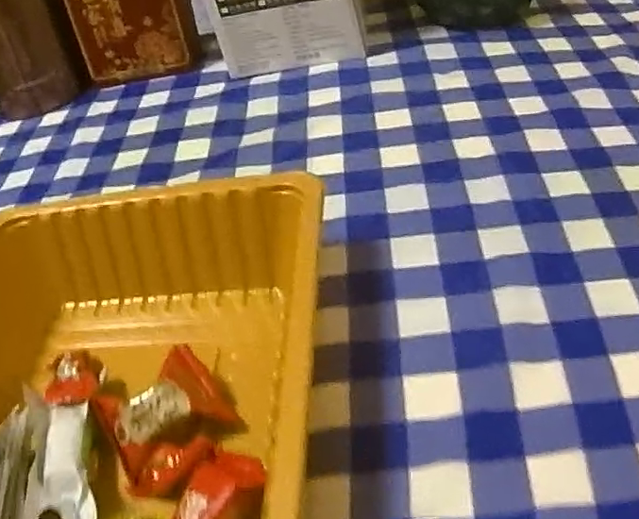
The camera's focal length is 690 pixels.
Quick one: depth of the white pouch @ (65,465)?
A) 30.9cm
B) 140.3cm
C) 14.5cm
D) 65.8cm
A)
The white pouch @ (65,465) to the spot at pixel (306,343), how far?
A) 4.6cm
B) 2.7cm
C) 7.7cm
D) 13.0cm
D)
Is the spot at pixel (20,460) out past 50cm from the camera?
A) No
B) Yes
A)
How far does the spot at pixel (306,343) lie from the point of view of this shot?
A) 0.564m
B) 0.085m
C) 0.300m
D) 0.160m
C)
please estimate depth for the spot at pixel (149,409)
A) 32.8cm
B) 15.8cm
A)
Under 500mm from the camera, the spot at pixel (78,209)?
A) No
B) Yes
B)
